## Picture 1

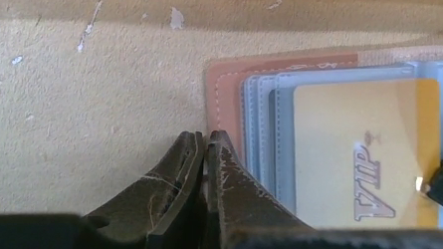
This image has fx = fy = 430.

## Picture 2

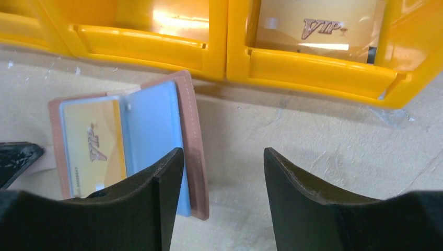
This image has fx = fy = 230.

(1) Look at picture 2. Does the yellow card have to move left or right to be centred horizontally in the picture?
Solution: Right
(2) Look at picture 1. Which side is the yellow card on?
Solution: Right
